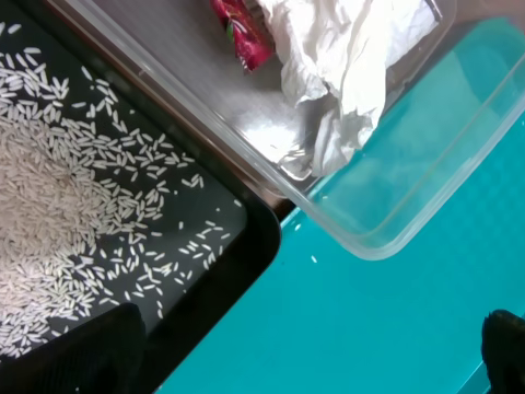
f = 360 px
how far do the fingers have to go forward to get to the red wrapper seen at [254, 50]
0.100 m or so.
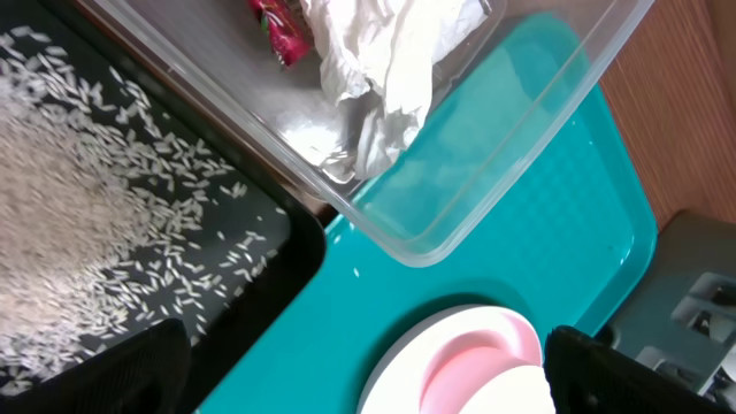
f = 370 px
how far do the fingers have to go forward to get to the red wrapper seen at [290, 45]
0.124 m or so.
